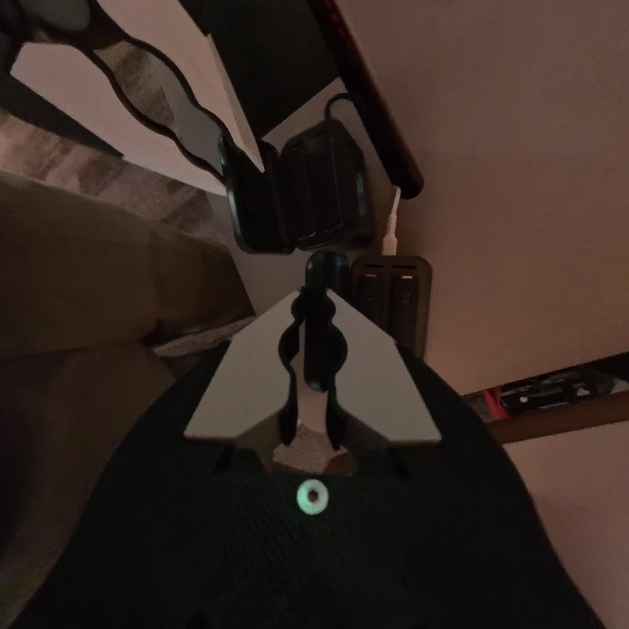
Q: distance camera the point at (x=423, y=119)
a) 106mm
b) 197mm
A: b)
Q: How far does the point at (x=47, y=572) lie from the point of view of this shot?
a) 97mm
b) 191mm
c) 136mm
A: c)
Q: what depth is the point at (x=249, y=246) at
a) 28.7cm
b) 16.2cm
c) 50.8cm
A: b)
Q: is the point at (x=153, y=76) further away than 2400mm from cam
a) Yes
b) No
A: b)
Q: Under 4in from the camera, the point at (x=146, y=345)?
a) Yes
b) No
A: b)
